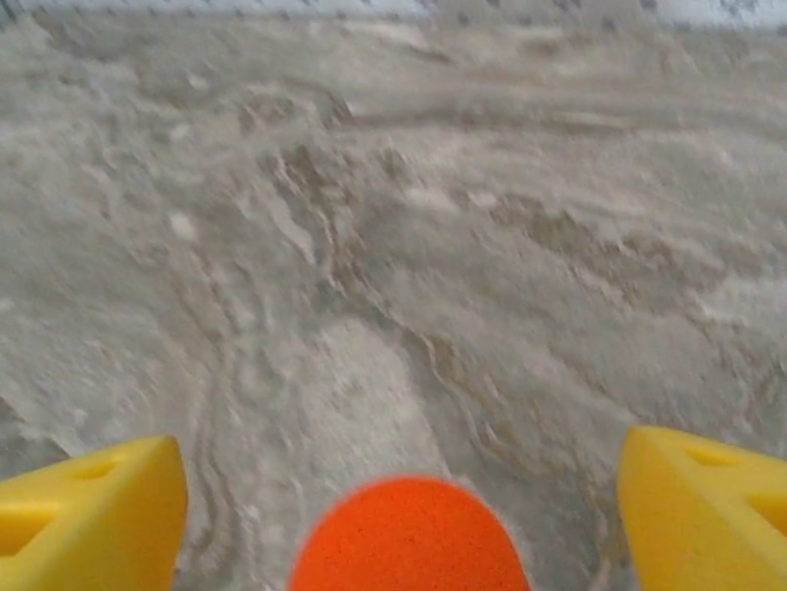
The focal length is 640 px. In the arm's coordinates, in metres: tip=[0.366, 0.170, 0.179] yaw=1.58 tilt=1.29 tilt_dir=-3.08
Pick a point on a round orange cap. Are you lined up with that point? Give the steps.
Round orange cap: at (411, 544)
Going straight down, the gripper lands at: (450, 588)
Error right in the image ≈ -0.008 m
Error up in the image ≈ 0.009 m
Image right, in the arm's axes = (cos(yaw), sin(yaw)) = (cos(1.58), sin(1.58)) = (-0.009, 1.000)
Image up, in the arm's axes = (-sin(yaw), cos(yaw)) = (-1.000, -0.009)
Move = error right · image right + error up · image up = -0.008 · (-0.009, 1.000) + 0.009 · (-1.000, -0.009) = (-0.009, -0.008) m
Goal = tip + move = (0.366, 0.170) + (-0.009, -0.008) = (0.357, 0.162) m
Distance to move = √((-0.009)² + (-0.008)²) = 0.012 m
Lined up (within 0.02 m)? 0.012 < 0.02, so yes
